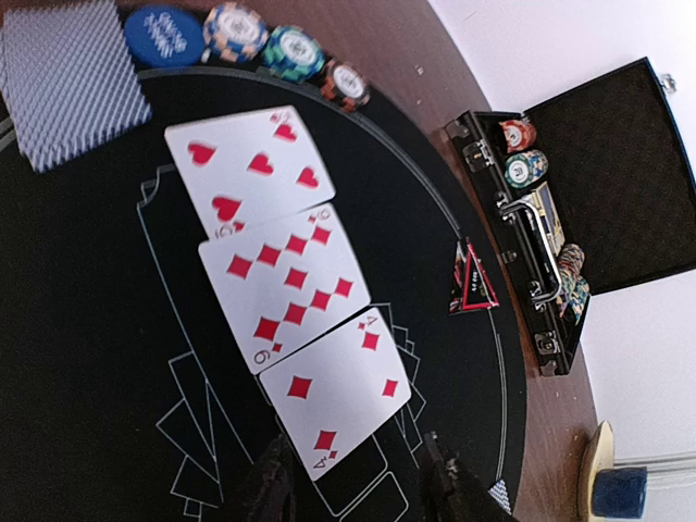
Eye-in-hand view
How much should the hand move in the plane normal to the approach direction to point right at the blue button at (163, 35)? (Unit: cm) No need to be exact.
It's 10cm to the left and 13cm up.
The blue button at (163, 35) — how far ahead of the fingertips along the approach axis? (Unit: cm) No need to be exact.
13cm ahead.
